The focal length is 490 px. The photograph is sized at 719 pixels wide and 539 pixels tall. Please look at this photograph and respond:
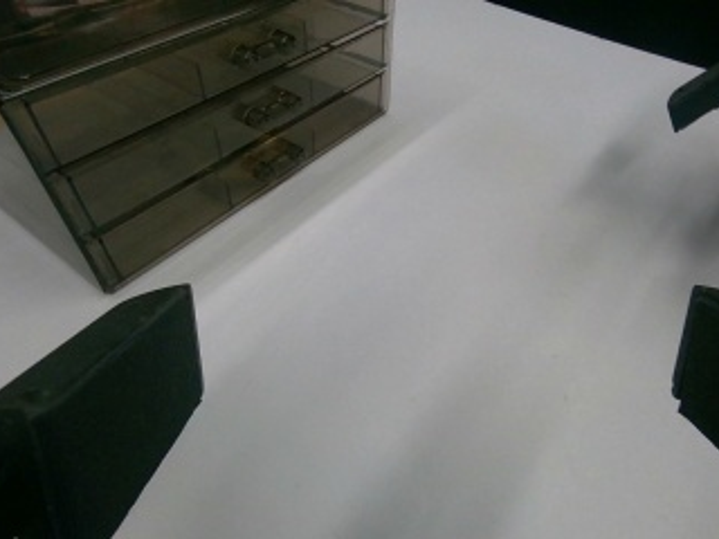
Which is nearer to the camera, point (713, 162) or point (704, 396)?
point (704, 396)

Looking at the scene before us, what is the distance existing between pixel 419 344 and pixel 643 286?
0.137 meters

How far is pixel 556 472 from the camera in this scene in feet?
0.647

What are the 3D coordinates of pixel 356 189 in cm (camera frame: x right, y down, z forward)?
(-0.2, -5.1, 31.4)

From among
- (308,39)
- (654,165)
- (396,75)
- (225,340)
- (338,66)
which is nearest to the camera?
(225,340)

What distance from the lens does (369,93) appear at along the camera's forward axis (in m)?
0.344

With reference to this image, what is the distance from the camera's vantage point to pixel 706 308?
0.076m

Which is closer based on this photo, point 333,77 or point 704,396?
point 704,396

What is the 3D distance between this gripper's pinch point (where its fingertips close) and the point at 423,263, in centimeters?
16.2

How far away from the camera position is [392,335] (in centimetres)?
24.1

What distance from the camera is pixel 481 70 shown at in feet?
1.384

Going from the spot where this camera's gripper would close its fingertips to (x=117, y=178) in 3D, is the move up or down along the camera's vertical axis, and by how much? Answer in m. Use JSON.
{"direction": "up", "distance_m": 0.048}

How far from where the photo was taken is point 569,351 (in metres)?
0.236

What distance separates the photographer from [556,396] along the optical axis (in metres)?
0.220

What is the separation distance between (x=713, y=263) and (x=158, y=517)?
31.6 centimetres

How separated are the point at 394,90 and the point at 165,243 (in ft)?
0.744

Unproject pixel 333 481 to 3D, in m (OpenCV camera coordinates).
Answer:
(-0.010, 0.085, 0.195)

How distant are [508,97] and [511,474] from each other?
12.12 inches

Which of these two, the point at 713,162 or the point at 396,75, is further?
the point at 396,75

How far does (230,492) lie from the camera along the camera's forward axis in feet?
0.630

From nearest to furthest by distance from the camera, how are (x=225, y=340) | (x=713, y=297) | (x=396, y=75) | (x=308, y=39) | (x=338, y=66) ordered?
(x=713, y=297) < (x=225, y=340) < (x=308, y=39) < (x=338, y=66) < (x=396, y=75)

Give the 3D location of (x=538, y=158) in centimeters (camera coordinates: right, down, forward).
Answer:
(12.8, -8.0, 34.2)

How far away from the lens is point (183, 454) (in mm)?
202

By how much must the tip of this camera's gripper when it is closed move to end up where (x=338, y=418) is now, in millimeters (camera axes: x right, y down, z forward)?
(-26, 57, 100)

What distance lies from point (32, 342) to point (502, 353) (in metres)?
0.220

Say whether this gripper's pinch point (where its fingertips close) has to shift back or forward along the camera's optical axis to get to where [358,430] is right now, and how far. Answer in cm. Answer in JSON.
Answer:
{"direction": "forward", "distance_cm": 9.7}

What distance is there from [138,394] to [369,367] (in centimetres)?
16.4
